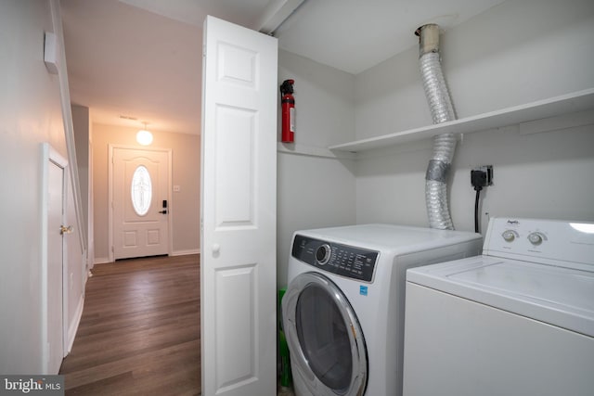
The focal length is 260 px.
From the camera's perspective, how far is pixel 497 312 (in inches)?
27.5

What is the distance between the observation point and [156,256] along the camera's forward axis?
201 inches

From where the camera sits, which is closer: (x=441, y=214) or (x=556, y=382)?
(x=556, y=382)

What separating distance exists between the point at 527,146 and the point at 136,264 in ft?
17.2

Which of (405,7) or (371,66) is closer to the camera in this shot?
(405,7)

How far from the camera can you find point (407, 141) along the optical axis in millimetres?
1757

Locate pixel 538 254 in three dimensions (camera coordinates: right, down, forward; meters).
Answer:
(0.96, 0.22, 1.05)

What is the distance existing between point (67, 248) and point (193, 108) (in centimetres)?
241

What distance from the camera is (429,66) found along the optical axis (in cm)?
153

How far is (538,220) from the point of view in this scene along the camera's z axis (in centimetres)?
110

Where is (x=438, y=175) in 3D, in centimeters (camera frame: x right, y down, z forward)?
(82, -13, 153)

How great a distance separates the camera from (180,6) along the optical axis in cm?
146

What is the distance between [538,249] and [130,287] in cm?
401

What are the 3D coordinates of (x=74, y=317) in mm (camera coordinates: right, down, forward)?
(-1961, 1056, 2330)

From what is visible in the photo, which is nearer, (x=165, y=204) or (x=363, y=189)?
(x=363, y=189)

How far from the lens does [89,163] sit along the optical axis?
3.87 metres

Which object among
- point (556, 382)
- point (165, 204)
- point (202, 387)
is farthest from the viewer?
point (165, 204)

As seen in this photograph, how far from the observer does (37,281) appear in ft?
4.08

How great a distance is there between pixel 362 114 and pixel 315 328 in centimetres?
166

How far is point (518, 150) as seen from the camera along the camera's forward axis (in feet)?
4.45

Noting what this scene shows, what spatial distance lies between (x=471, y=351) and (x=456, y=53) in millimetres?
1624

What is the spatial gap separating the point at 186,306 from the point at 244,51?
2561mm

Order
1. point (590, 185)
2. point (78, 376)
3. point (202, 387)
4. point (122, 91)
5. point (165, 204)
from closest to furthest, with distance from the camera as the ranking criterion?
point (590, 185) < point (202, 387) < point (78, 376) < point (122, 91) < point (165, 204)
